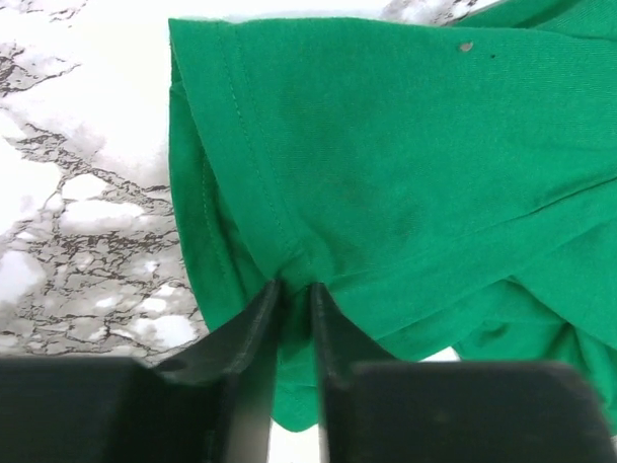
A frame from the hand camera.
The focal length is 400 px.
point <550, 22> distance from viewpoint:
12.5 centimeters.
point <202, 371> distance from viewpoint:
6.8 centimeters.
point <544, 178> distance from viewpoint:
15.3 centimeters.
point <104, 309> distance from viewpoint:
18.8 centimeters.
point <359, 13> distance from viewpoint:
13.8 centimeters.
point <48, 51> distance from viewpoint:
13.4 centimeters.
